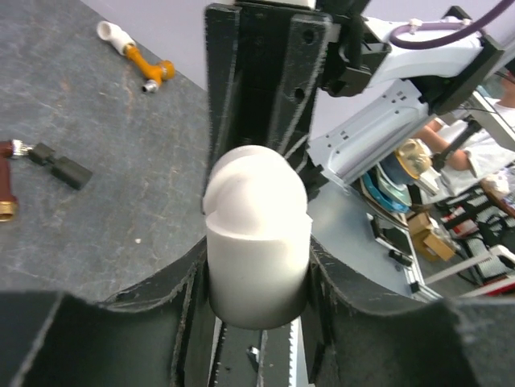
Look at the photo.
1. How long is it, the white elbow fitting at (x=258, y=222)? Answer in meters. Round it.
approximately 0.07 m
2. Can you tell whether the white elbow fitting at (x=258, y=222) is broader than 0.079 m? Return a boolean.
false
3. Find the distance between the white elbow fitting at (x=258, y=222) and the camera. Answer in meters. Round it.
approximately 0.10 m
